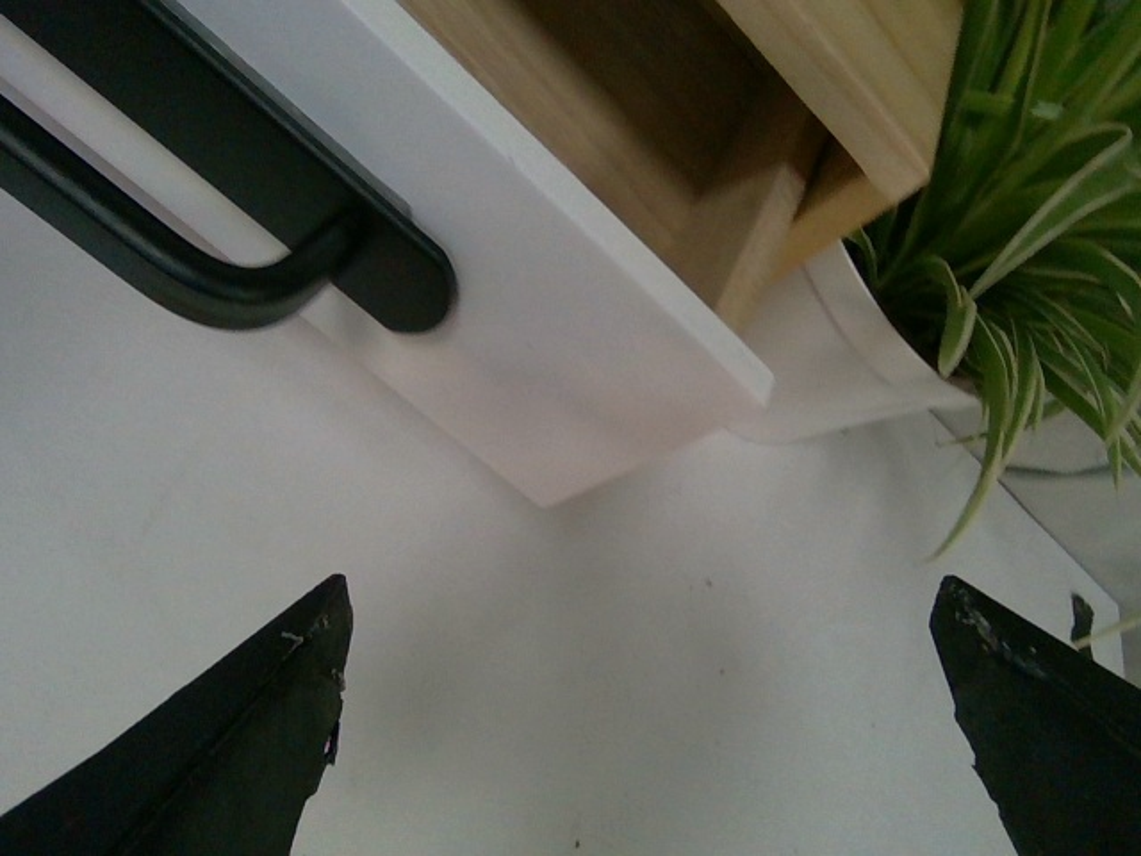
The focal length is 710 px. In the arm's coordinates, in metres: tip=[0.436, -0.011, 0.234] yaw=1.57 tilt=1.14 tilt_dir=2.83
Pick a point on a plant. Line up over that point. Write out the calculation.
Plant: at (1004, 268)
Where the gripper would land: (265, 731)
Error right in the picture ≈ 0.111 m
Error up in the picture ≈ 0.103 m
Picture right, in the arm's axes = (cos(yaw), sin(yaw)) = (cos(1.57), sin(1.57)) = (0.001, 1.000)
Picture up, in the arm's axes = (-sin(yaw), cos(yaw)) = (-1.000, 0.001)
Move = error right · picture right + error up · picture up = 0.111 · (0.001, 1.000) + 0.103 · (-1.000, 0.001) = (-0.103, 0.111) m
Target = tip + move = (0.436, -0.011) + (-0.103, 0.111) = (0.333, 0.100) m
Length of the move = √((-0.103)² + 0.111²) = 0.151 m
Already lined up (within 0.02 m)? 0.151 ≥ 0.02, so no
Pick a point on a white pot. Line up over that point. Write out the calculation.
White pot: at (845, 373)
Where the gripper would land: (265, 731)
Error right in the picture ≈ 0.202 m
Error up in the picture ≈ 0.165 m
Picture right, in the arm's axes = (cos(yaw), sin(yaw)) = (cos(1.57), sin(1.57)) = (0.001, 1.000)
Picture up, in the arm's axes = (-sin(yaw), cos(yaw)) = (-1.000, 0.001)
Move = error right · picture right + error up · picture up = 0.202 · (0.001, 1.000) + 0.165 · (-1.000, 0.001) = (-0.165, 0.202) m
Target = tip + move = (0.436, -0.011) + (-0.165, 0.202) = (0.271, 0.191) m
Length of the move = √((-0.165)² + 0.202²) = 0.261 m
Already lined up (within 0.02 m)? 0.261 ≥ 0.02, so no
